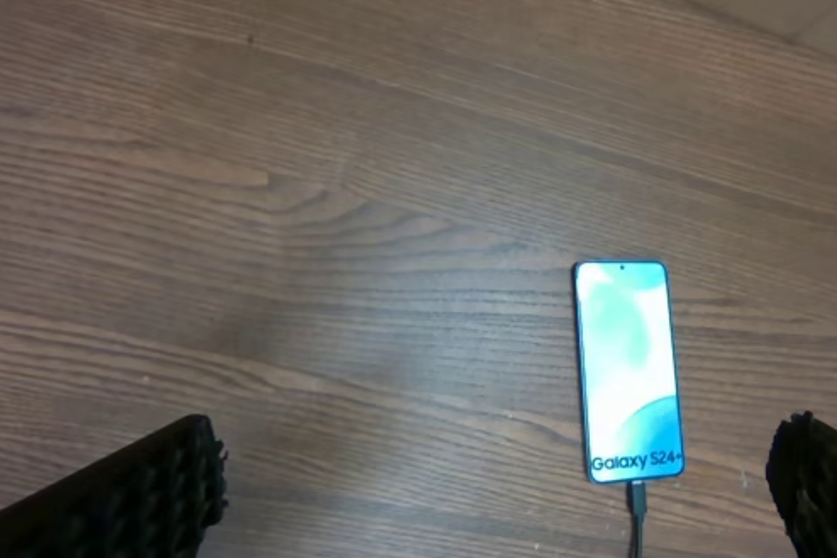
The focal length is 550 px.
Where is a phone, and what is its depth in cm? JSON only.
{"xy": [632, 436], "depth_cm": 39.4}
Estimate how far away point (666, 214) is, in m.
0.444
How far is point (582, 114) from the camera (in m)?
0.442
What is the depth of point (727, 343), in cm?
43.7
